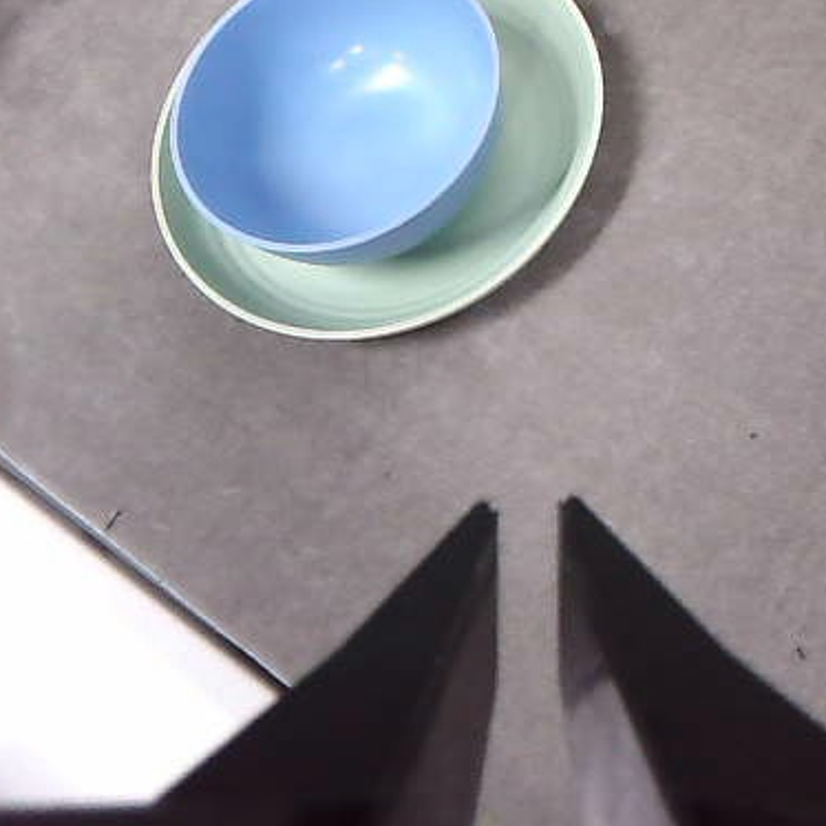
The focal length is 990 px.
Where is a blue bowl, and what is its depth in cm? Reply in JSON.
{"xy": [336, 100], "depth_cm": 44.2}
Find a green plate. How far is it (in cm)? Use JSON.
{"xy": [553, 78], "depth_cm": 42.7}
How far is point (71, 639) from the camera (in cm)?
38.4
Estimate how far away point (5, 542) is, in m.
0.41
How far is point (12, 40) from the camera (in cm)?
52.1
